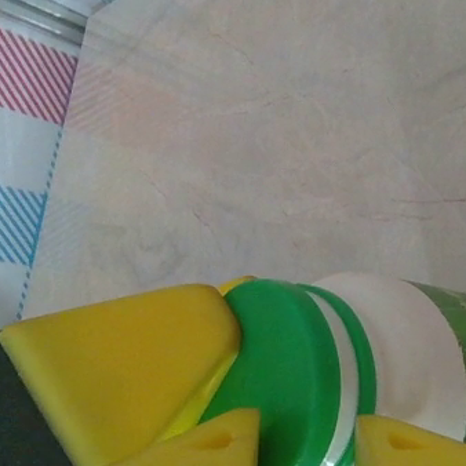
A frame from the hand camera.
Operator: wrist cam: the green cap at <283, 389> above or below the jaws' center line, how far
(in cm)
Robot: up 1
